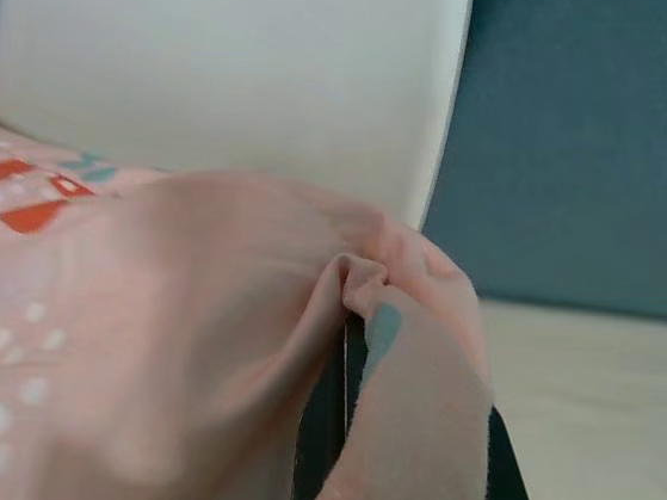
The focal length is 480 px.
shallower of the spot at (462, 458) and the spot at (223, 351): The spot at (462, 458)
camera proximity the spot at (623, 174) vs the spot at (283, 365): The spot at (283, 365)
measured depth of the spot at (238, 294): 11.2 cm
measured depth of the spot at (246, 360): 10.0 cm
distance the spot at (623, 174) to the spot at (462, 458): 35.2 cm
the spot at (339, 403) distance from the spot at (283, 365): 2.3 cm
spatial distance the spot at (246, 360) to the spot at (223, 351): 0.6 cm
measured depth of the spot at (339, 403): 7.2 cm
